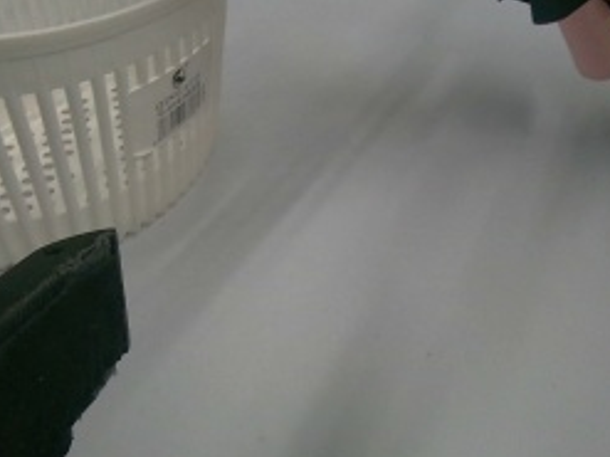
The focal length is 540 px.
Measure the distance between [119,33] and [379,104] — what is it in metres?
0.19

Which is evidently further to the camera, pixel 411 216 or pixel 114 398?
pixel 411 216

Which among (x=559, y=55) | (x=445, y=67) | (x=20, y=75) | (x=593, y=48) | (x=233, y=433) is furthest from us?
(x=559, y=55)

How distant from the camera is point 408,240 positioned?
25.3 cm

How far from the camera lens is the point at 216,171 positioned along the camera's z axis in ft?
0.88

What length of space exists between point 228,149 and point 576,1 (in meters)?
0.17

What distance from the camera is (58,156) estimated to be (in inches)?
6.95

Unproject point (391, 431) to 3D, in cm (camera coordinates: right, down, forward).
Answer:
(3.1, 7.2, 19.0)

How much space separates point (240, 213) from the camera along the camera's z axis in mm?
251

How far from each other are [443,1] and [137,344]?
38.0 centimetres

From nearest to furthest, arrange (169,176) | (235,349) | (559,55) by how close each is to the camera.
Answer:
(235,349) → (169,176) → (559,55)

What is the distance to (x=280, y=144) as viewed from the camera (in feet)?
0.95

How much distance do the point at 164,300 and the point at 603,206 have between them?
237 mm

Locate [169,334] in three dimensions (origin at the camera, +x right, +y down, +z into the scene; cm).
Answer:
(-5.0, 4.0, 20.6)

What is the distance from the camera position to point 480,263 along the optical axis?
0.25 meters

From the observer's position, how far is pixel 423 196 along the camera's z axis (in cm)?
27.5

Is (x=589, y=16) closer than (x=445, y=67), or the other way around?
(x=589, y=16)

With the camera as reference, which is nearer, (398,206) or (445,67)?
(398,206)

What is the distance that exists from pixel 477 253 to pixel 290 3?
9.96 inches

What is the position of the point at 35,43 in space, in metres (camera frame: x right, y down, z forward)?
(-0.071, -0.049, 0.145)

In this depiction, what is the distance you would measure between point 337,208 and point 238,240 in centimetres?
5.2

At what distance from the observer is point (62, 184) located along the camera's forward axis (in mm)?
186

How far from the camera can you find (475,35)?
0.41 meters
